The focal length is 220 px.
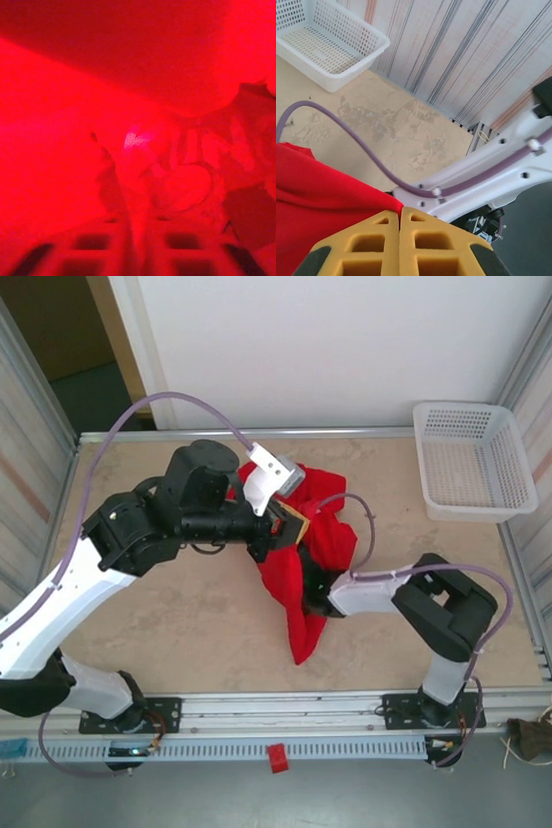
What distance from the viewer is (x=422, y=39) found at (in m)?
0.66

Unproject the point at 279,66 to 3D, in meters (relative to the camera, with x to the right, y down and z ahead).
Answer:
(-0.385, -0.207, 0.609)

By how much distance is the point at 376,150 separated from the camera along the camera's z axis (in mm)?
576

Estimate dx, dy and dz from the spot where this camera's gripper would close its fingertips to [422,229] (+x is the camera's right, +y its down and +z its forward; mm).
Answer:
(9, -4, -21)

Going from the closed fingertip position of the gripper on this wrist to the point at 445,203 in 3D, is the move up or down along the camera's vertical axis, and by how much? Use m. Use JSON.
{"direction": "down", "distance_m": 0.032}

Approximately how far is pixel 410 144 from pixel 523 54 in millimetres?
366

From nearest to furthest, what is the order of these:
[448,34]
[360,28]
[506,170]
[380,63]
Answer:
[506,170]
[448,34]
[360,28]
[380,63]

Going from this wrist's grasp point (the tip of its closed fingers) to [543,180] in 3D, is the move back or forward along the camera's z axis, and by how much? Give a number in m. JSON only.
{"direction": "forward", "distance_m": 0.109}

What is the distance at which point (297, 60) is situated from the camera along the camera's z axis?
56.1 cm

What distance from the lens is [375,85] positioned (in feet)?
2.29

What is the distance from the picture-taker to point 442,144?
664 millimetres

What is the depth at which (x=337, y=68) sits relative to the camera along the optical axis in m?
0.67

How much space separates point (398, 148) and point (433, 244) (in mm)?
531

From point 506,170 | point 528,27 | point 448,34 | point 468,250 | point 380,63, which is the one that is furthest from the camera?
point 380,63

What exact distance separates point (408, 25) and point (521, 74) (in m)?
0.34

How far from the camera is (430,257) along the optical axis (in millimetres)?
59

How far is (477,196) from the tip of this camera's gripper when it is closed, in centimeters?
14.6

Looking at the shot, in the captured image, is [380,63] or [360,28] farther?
[380,63]

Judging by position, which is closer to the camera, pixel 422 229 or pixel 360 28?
pixel 422 229

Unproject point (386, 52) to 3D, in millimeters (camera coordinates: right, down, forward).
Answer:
(-92, -287, 739)

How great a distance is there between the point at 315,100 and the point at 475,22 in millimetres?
463

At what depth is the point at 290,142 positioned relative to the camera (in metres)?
0.50

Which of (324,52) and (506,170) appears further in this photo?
(324,52)

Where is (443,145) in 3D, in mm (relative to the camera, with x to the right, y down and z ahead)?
(83, 23, 662)

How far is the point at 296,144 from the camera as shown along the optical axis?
0.51 meters

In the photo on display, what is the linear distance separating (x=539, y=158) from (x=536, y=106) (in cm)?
4.5
